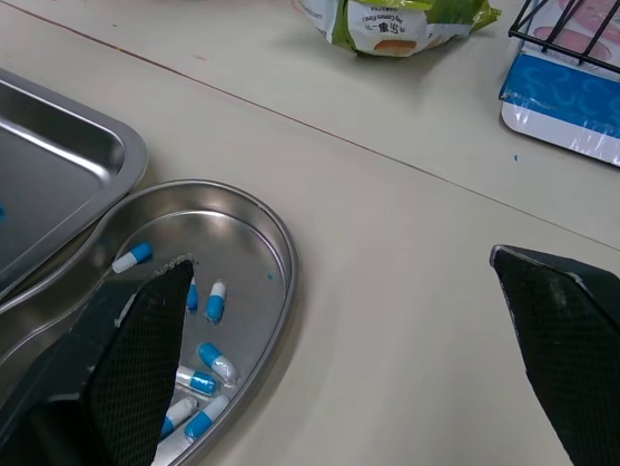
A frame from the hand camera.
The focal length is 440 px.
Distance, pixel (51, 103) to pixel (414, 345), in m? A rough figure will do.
0.27 m
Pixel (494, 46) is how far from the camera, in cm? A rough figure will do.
45 cm
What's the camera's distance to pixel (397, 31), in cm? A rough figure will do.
33 cm
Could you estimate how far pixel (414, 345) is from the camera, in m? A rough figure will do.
0.22 m
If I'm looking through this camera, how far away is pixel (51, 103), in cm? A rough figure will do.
28 cm
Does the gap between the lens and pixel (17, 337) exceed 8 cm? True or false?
true
